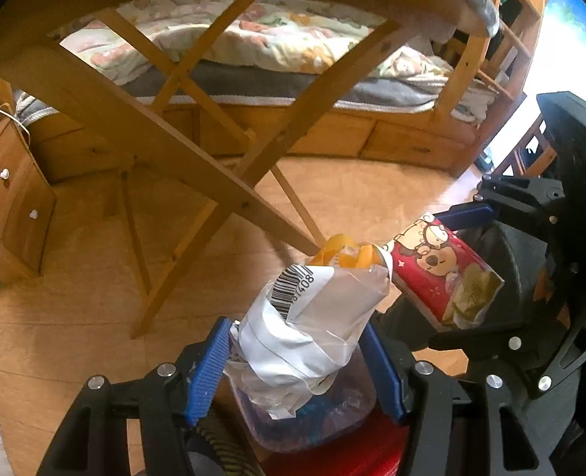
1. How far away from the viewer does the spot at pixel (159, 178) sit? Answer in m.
0.856 m
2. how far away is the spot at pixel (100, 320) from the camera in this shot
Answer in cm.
57.8 cm
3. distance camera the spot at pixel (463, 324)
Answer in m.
0.143 m
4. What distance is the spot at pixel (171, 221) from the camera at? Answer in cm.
78.4 cm
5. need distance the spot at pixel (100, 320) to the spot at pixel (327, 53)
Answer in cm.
106.7 cm
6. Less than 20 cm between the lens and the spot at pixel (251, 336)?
yes
